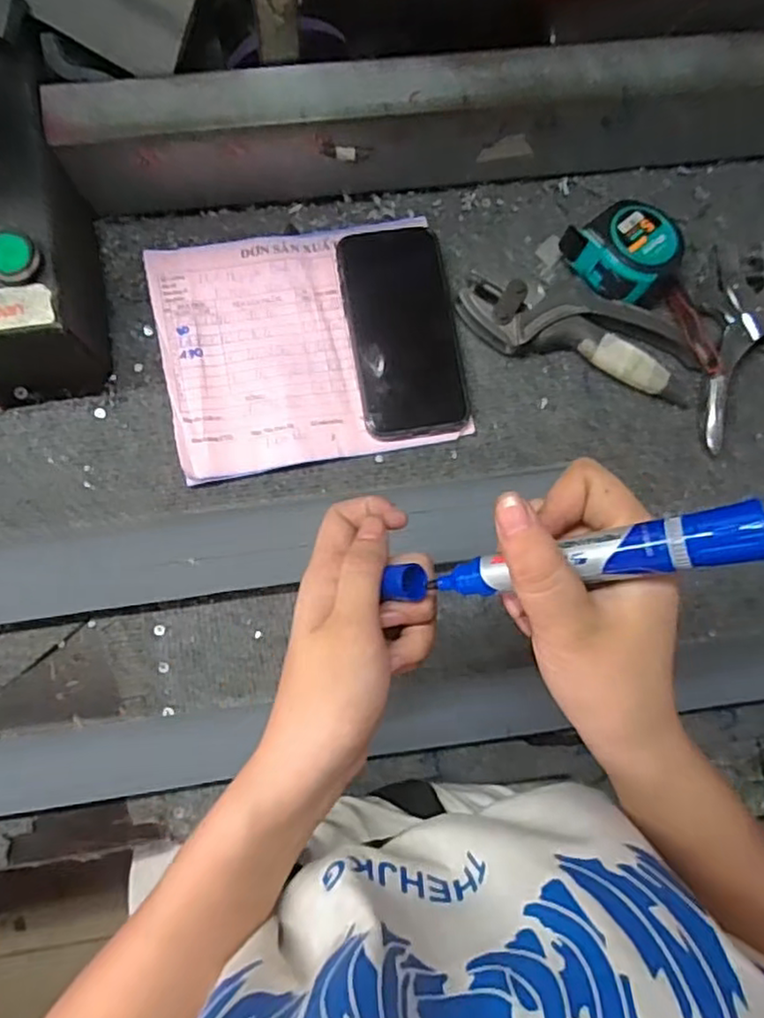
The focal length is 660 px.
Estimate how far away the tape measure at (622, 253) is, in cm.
46.6
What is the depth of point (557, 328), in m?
0.452
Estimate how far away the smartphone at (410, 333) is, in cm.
46.1
